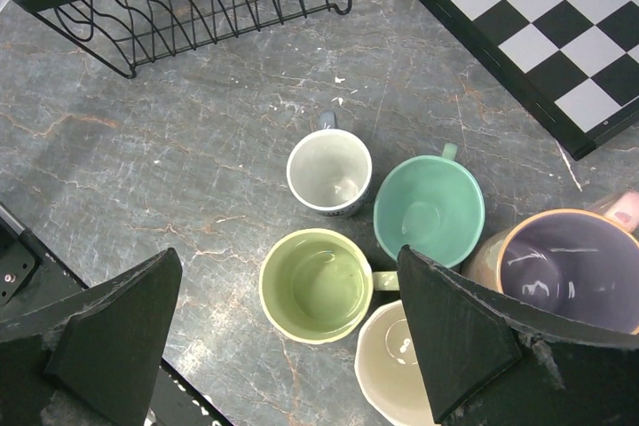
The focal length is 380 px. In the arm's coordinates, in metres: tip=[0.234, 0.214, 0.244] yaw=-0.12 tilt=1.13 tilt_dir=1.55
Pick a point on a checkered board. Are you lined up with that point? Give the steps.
Checkered board: pixel (574, 53)
Spot straight below the gripper: (342, 286)
Offset right in the picture: about 0.211 m
Offset up in the picture: about 0.195 m
Picture right, in the arm's axes = (cos(yaw), sin(yaw)) = (cos(-0.12), sin(-0.12)) = (0.993, -0.120)
Picture up, in the arm's axes = (-sin(yaw), cos(yaw)) = (0.120, 0.993)
Move = offset right * picture right + offset up * picture up = 0.211 * (0.993, -0.120) + 0.195 * (0.120, 0.993) = (0.233, 0.168) m
New position = tip + move = (0.234, 0.214) + (0.233, 0.168) = (0.467, 0.382) m
Distance to move = sqrt(0.233^2 + 0.168^2) = 0.287 m
Lined up (within 0.02 m)? 0.287 >= 0.02, so no
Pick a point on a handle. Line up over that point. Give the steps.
Handle: pixel (624, 208)
Spot straight below the gripper: (342, 286)
Offset right in the picture: about 0.191 m
Offset up in the picture: about 0.042 m
Picture right, in the arm's axes = (cos(yaw), sin(yaw)) = (cos(-0.12), sin(-0.12)) = (0.993, -0.120)
Picture up, in the arm's axes = (-sin(yaw), cos(yaw)) = (0.120, 0.993)
Move = offset right * picture right + offset up * picture up = 0.191 * (0.993, -0.120) + 0.042 * (0.120, 0.993) = (0.195, 0.019) m
New position = tip + move = (0.234, 0.214) + (0.195, 0.019) = (0.429, 0.233) m
Distance to move = sqrt(0.195^2 + 0.019^2) = 0.196 m
Lined up before moving (within 0.02 m)? 0.196 >= 0.02, so no
